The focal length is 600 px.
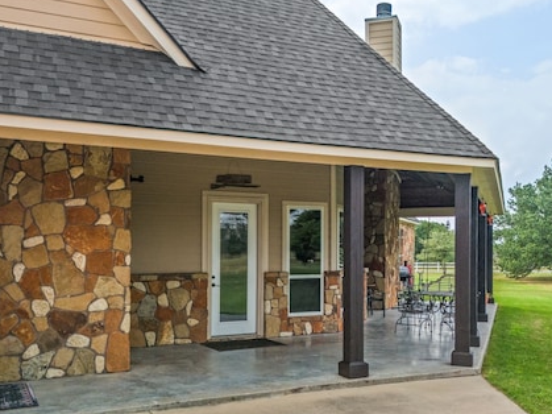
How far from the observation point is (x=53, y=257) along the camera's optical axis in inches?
259

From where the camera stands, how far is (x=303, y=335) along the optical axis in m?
9.50

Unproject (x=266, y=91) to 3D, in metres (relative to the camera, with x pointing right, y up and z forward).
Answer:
(-0.10, 1.29, 6.84)

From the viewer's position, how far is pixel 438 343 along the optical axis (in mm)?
8798

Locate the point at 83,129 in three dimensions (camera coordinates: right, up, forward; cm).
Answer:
(-166, 66, 533)

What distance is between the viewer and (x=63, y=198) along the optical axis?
21.8ft

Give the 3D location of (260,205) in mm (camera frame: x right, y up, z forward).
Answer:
(-239, 24, 9330)

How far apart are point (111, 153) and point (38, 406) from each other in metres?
2.79

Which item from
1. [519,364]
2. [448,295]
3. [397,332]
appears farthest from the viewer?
[448,295]

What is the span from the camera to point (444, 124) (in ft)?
24.7

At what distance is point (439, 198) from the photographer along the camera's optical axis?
48.0 feet

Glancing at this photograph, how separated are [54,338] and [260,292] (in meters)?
3.47

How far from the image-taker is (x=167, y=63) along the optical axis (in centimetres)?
663

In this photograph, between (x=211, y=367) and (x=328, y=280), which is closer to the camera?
(x=211, y=367)

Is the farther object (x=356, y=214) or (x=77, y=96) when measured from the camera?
(x=356, y=214)

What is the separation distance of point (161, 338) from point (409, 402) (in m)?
4.09

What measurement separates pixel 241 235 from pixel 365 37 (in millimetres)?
5967

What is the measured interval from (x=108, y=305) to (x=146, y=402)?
1.60 m

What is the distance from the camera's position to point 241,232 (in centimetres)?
921

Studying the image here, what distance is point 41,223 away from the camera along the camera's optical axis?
6.56 meters

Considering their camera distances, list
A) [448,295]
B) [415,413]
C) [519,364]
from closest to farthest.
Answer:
[415,413] → [519,364] → [448,295]

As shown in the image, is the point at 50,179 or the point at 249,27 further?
the point at 249,27

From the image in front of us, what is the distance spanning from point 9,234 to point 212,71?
2781mm
